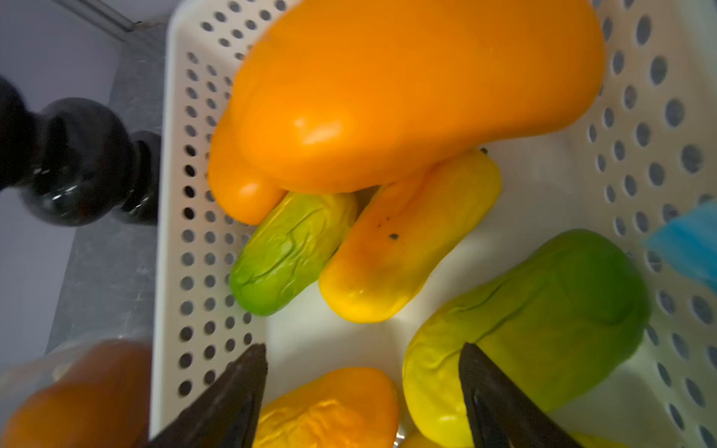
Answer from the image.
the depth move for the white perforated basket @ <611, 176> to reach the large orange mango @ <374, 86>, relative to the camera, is closer
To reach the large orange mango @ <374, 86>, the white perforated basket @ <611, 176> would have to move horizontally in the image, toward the left.
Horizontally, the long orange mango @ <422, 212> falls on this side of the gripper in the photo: right
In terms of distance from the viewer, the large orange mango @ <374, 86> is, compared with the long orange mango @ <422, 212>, closer.
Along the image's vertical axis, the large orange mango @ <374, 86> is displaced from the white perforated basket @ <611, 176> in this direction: up.
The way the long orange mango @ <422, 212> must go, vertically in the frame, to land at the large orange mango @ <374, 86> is up.
